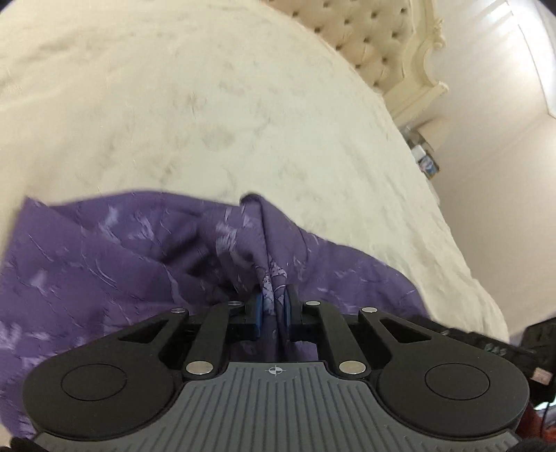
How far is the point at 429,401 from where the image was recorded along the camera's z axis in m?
0.046

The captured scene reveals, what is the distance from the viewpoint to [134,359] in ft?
0.202

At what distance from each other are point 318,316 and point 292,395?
4.7cm

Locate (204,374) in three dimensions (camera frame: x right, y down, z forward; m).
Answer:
(-0.020, 0.037, 0.061)

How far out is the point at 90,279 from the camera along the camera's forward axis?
0.123m

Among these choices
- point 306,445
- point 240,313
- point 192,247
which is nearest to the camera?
point 306,445

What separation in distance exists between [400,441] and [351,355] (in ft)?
0.106

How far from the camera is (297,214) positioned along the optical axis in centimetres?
30.5

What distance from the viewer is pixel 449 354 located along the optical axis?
6.1 centimetres

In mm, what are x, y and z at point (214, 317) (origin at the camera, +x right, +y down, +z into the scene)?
(-25, 30, 91)

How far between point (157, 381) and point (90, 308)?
3.97 inches

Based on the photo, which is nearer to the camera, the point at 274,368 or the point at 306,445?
the point at 306,445

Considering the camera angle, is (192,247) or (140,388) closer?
(140,388)

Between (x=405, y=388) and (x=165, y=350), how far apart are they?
71mm

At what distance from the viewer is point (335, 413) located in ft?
0.158

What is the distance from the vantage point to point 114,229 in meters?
0.152

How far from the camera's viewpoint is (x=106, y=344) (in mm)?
65
